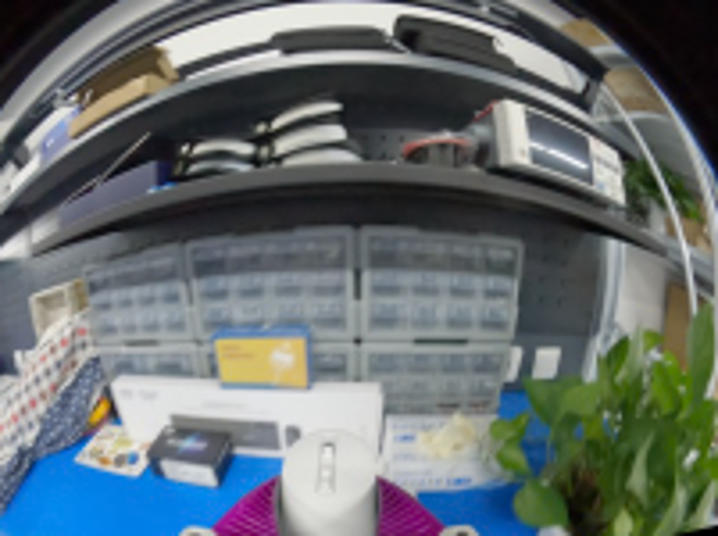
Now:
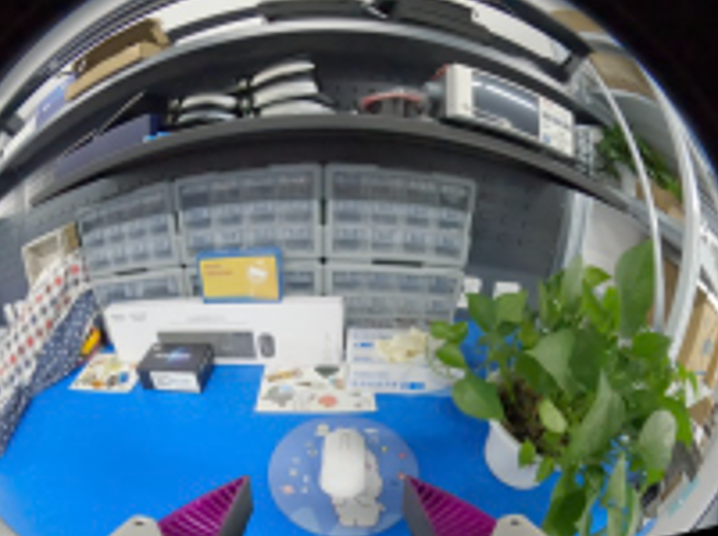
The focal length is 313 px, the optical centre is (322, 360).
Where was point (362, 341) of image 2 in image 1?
[402, 433]
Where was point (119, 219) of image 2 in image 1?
[127, 283]
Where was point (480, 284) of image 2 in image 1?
[522, 353]
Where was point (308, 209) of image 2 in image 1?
[341, 280]
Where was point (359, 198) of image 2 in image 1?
[397, 267]
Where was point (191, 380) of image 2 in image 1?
[206, 474]
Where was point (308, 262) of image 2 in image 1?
[341, 343]
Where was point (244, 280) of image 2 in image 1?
[268, 365]
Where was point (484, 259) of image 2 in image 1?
[526, 325]
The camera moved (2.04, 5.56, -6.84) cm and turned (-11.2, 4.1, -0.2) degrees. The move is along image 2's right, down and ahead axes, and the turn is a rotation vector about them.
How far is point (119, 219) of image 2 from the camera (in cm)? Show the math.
In image 1: (127, 283)
Lens distortion: too large to triangulate
Depth ≈ 51.6 cm
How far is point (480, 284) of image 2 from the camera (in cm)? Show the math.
In image 1: (522, 353)
Lens distortion: too large to triangulate
Depth ≈ 73.3 cm
